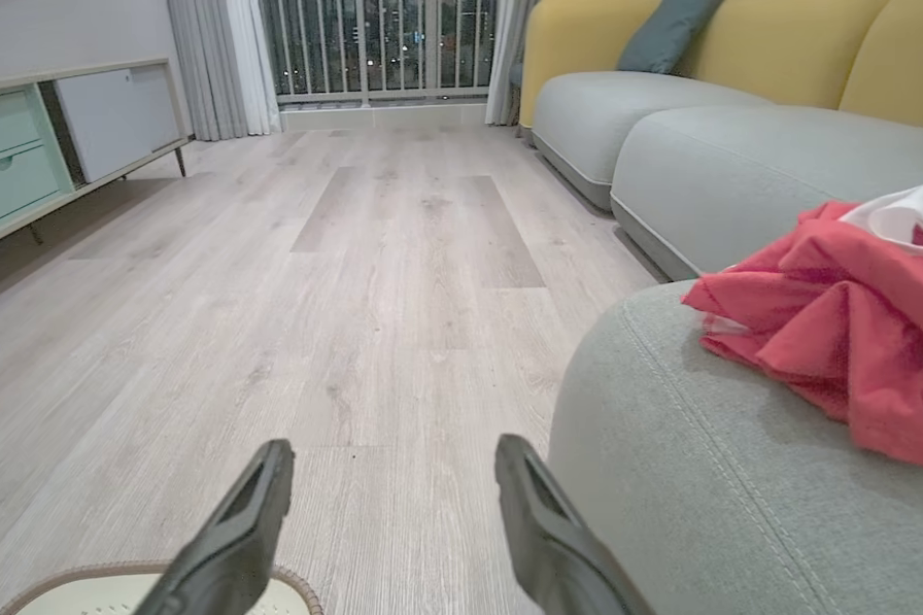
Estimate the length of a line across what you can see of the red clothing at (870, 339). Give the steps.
True span ≈ 9.8 cm
Edges: (841, 420), (904, 248)
Apparent span = √((904 - 841)² + (420 - 248)²) = 183 px
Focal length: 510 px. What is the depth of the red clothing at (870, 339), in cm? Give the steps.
Depth = focal length · true span / apparent span = 510 · 9.8 / 183 = 27.3 cm
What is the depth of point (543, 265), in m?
1.454
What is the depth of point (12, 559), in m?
0.695
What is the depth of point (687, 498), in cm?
32.6
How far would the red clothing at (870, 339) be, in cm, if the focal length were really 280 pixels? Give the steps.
Depth = focal length · true span / apparent span = 280 · 9.8 / 183 = 15.0 cm
